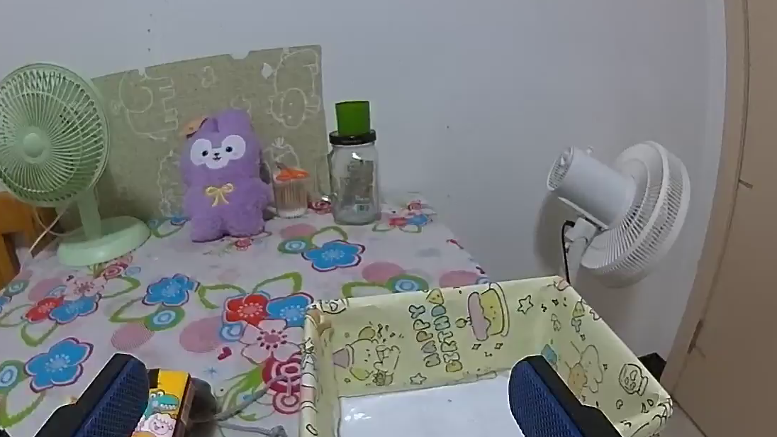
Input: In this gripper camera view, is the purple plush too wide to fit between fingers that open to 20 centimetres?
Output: no
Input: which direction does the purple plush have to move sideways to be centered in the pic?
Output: right
